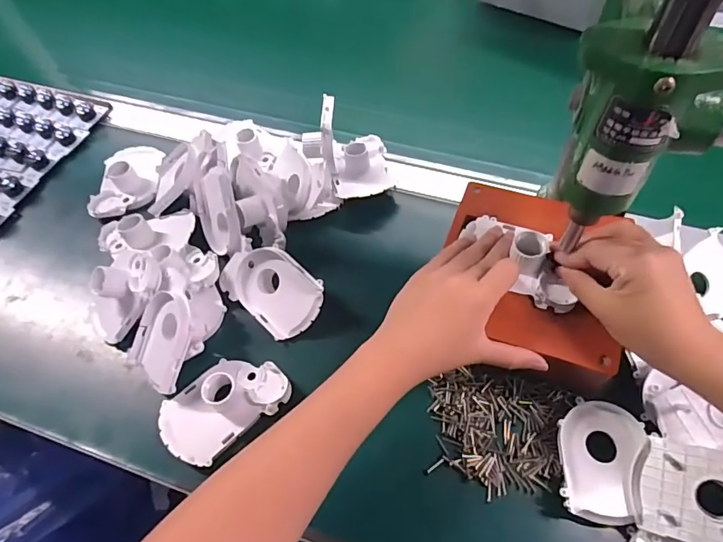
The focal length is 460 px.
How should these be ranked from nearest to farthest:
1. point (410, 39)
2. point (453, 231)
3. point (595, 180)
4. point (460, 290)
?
point (595, 180), point (460, 290), point (453, 231), point (410, 39)

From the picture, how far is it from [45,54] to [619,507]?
1.556m

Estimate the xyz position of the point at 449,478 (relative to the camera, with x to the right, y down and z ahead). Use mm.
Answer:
(70, 163, 357)

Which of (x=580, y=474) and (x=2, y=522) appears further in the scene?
(x=2, y=522)

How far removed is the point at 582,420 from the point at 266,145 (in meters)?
0.441

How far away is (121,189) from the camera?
0.526m

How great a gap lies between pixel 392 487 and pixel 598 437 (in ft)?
0.540

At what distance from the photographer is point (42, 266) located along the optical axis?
1.657ft

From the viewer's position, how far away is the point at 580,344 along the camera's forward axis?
335 mm

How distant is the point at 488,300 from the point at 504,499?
6.20 inches

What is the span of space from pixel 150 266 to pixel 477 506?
1.121 feet

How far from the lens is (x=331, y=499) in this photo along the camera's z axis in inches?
13.34

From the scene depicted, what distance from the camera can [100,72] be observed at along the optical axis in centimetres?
135.6

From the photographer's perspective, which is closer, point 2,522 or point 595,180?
point 595,180

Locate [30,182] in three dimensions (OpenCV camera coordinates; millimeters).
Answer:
(-377, -102, 554)

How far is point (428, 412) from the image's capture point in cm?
38.5

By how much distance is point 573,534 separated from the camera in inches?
13.03

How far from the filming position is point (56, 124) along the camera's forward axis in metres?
0.592

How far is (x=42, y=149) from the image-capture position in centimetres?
57.4

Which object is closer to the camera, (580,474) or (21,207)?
(580,474)

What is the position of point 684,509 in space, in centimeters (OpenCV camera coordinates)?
(21.9, 16.2, 29.8)

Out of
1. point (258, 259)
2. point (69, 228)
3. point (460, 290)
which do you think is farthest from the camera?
point (69, 228)

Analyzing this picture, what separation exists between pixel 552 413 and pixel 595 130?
238mm
